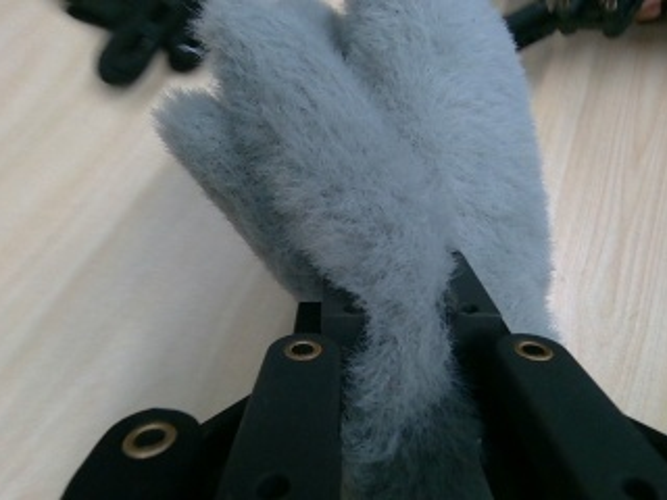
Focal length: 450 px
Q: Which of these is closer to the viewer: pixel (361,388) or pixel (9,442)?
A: Pixel (361,388)
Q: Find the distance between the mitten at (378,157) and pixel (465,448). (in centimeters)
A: 5.8 cm
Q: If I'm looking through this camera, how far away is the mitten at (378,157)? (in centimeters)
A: 9.4 cm
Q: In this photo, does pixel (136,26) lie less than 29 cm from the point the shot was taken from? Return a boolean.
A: True
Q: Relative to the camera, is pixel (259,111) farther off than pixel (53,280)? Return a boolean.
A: False
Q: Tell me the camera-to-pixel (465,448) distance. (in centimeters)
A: 7.9 cm
